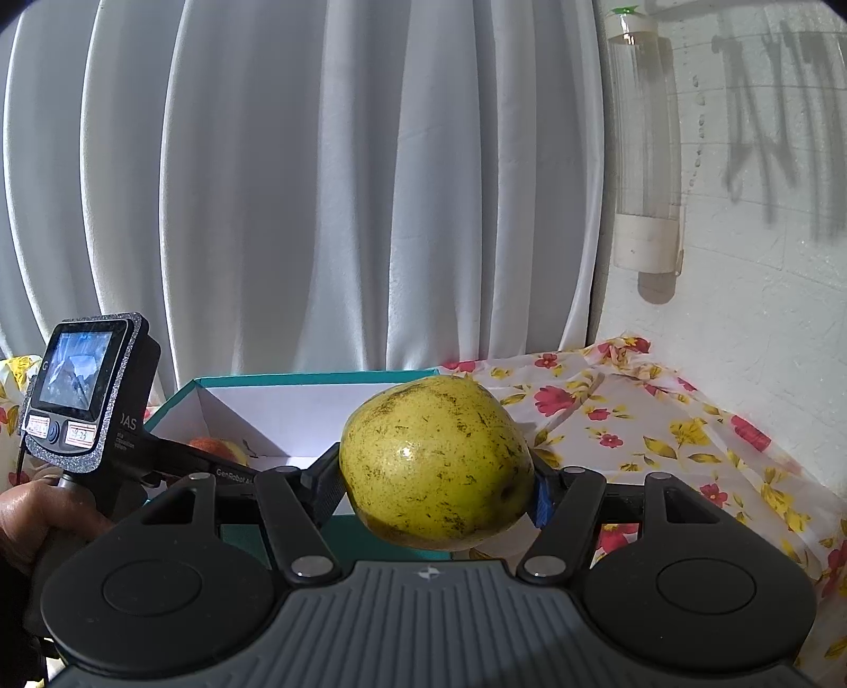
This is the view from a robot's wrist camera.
Operator: How wide do my fingers need to spread to hold the speckled yellow fruit, in centimetres? Leave out the unit.
Robot: 5.2
Operator: In this image, which is closer: the box or the speckled yellow fruit?
Robot: speckled yellow fruit
